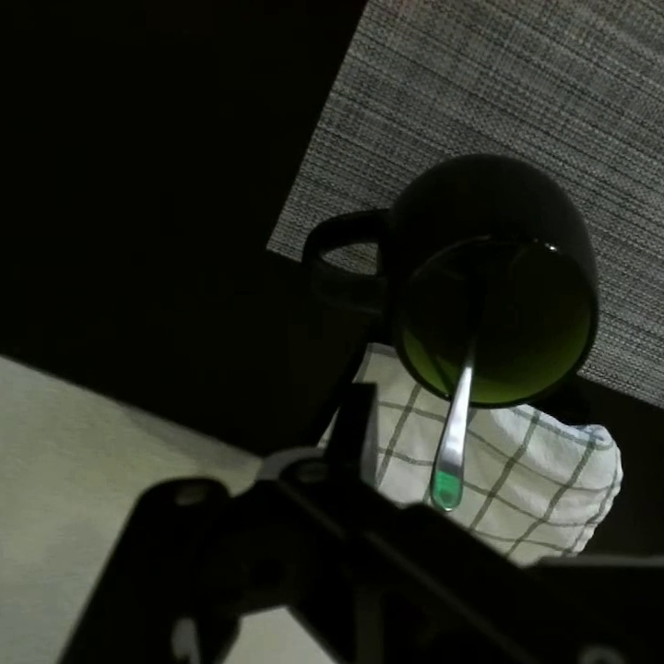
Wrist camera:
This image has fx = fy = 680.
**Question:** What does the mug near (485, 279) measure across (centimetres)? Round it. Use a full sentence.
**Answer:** To grasp the mug near (485, 279), the gripper must open about 10 cm.

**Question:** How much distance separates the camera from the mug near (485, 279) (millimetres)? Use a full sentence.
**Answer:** The distance between the lens and the mug near (485, 279) is 284 mm.

